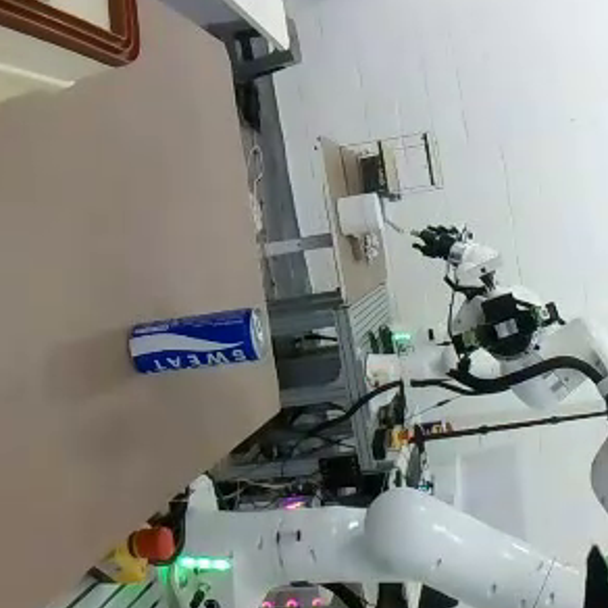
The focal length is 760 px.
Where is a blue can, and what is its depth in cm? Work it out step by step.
Pixel: (219, 338)
Opposite edges: (129, 351), (263, 332)
Size in the image = sqrt((263 - 129)^2 + (351 - 332)^2) = 135 px
True size ≈ 13.4 cm
Depth = focal length * true size / size in the image = 760 * 13.4 / 135 = 75.4 cm
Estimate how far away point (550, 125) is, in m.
3.847
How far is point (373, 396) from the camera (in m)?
2.635
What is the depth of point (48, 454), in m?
0.573
